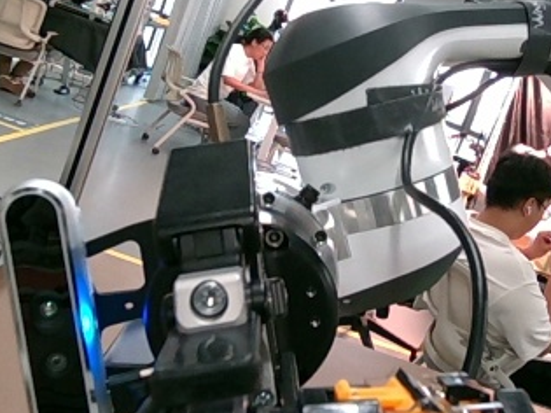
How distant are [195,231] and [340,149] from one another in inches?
7.45

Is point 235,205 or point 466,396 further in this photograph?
point 235,205

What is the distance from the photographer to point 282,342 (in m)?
0.221

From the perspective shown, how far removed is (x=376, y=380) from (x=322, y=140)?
1061 millimetres

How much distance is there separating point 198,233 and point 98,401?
0.079 m

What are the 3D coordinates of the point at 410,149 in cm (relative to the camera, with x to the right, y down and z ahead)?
(6.9, -2.9, 34.0)

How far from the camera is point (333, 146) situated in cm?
34.8

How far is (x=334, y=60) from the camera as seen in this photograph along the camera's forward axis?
1.165 feet

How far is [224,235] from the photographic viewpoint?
0.552ft

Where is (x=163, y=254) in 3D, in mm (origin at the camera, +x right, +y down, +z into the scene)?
(-27, 11, 172)

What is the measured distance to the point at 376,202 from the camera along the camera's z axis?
1.107 ft

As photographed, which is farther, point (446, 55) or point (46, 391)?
point (446, 55)

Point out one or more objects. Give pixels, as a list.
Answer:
- pale shirt (499, 279)

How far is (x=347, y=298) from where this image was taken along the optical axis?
32.2 centimetres

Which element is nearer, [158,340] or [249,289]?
[249,289]

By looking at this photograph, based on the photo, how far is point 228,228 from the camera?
0.554 feet

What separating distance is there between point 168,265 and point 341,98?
202mm

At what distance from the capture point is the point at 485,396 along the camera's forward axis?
0.141 meters
